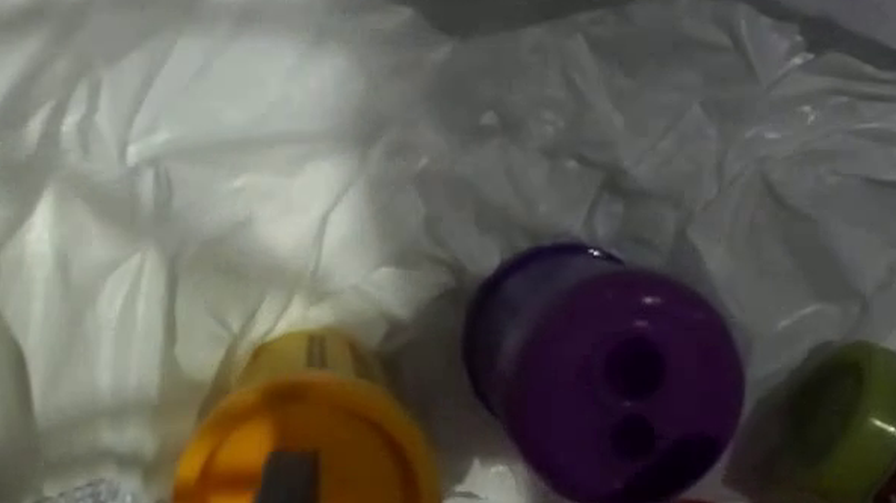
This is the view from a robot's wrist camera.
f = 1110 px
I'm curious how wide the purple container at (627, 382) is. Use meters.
0.043 m.

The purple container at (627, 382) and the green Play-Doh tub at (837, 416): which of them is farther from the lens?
The green Play-Doh tub.

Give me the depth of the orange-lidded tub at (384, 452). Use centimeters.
21.0 cm.

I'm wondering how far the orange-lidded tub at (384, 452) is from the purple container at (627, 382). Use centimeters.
4.8 cm.

